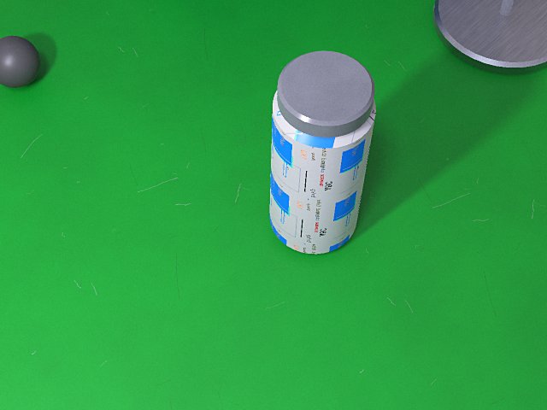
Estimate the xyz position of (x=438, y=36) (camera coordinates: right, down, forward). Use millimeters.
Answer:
(135, -138, 776)

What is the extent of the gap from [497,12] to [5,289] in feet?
1.455

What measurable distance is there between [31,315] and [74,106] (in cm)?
17.9

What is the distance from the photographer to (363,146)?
1.884 feet

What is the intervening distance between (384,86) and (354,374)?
246 mm

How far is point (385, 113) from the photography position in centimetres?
73.7

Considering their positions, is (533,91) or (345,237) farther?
(533,91)

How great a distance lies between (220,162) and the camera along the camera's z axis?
70.8 centimetres

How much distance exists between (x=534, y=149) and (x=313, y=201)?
212 mm

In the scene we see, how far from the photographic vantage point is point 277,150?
58.7cm

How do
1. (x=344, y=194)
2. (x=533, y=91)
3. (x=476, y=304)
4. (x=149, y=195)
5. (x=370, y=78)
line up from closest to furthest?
(x=370, y=78), (x=344, y=194), (x=476, y=304), (x=149, y=195), (x=533, y=91)

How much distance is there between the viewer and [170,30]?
780 mm

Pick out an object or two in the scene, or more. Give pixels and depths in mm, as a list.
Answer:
- ball (18, 61): 714 mm

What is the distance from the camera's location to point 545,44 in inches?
29.91

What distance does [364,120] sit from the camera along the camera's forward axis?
555 mm

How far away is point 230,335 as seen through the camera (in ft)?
2.074

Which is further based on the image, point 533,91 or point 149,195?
point 533,91

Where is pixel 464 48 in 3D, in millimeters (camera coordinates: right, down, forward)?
(152, -125, 757)
